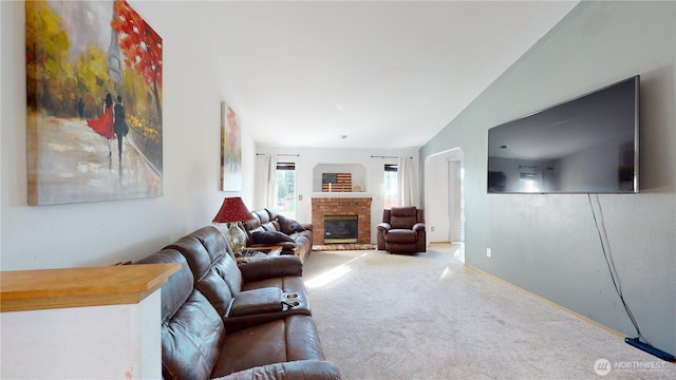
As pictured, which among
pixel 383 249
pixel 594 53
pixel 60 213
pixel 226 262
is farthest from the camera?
pixel 383 249

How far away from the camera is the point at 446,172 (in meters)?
6.56

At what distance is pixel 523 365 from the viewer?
6.16 feet

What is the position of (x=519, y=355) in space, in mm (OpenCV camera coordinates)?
(1363, 1244, 1995)

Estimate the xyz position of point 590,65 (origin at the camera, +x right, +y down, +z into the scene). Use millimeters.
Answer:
(2394, -1175, 2510)

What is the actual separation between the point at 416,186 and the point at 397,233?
5.84 ft

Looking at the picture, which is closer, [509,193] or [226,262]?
[226,262]

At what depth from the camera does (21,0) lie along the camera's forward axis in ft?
2.94

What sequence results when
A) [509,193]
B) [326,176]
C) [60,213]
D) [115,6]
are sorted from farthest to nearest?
[326,176] → [509,193] → [115,6] → [60,213]

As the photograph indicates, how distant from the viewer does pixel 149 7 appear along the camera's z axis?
1675 millimetres

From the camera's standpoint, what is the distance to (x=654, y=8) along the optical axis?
6.70 feet

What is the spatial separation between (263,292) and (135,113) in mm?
1324

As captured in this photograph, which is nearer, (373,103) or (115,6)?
(115,6)

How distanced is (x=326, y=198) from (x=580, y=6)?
4913mm

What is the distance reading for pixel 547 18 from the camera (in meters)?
2.74

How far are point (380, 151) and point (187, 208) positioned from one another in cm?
508

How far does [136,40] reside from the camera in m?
1.47

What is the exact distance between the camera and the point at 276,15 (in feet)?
8.00

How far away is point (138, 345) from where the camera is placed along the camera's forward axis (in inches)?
23.0

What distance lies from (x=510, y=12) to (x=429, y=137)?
131 inches

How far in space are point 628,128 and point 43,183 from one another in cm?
357

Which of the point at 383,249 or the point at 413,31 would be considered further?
the point at 383,249

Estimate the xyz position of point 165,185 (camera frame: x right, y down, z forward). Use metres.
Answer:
(-1.22, -0.03, 1.87)
